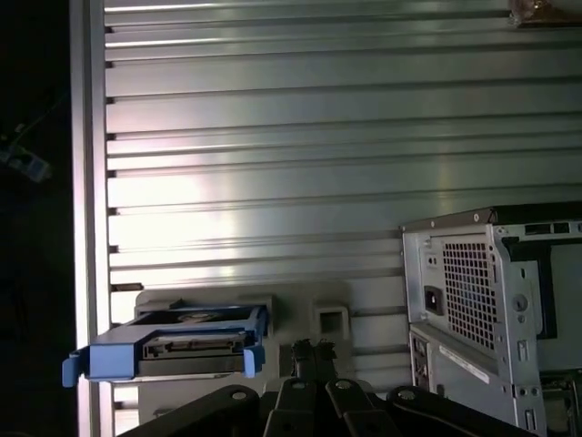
1. Length of the straight line joining the computer case near (472, 301) and the ribbed metal table near (301, 137)?
a: 228 mm b: 426 mm
a
2. The computer case near (472, 301) or the grey fixture near (292, 305): which one is nearer the camera?
a: the computer case b: the grey fixture
a
3. Which one's further back, the disk near (186, 343) or the surface at (45, 410)?
a: the surface at (45, 410) b: the disk near (186, 343)
a
